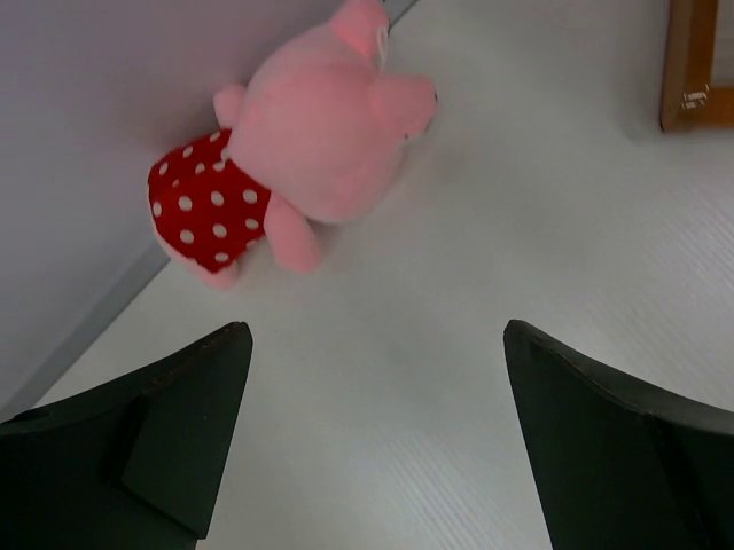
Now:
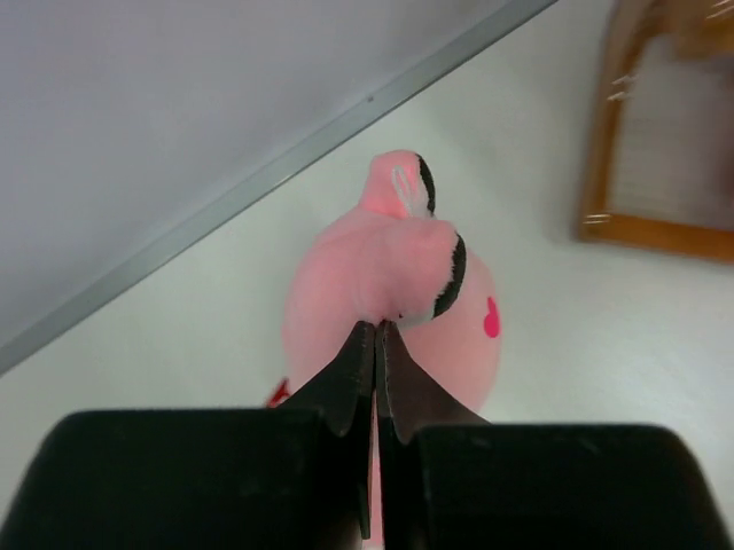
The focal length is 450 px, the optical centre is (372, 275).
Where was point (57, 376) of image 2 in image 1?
[121, 358]
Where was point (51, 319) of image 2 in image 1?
[102, 303]
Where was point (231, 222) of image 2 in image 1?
hidden
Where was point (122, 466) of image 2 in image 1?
on the gripper
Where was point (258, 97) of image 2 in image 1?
[249, 20]
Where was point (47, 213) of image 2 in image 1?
[56, 203]
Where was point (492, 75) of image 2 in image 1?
out of view
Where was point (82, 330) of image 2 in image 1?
[132, 310]
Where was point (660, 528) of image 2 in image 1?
on the gripper
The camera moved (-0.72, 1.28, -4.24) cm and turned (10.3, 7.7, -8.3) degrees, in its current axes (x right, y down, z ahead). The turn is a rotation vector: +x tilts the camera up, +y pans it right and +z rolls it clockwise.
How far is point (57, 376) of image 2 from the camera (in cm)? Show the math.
In image 1: (121, 358)
Lens distortion: small
Without the rotation = (121, 358) rotated by (-10.3, -7.7, 8.3) degrees = (3, 409)
Parallax in x = 3 - 57 = -54 px
Pixels from centre = 3 - 372 = -369 px
Depth = (focal length * move right - pixels from centre * move ahead) / parallax = (450 * (-0.72) - (-369) * (-4.24)) / (-54) = (-324 - 1564.56) / (-54) = -1888.56 / (-54) = 35.0 cm
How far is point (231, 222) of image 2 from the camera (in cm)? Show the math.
In image 1: hidden, so can't triangulate
Estimated depth: about 36.2 cm
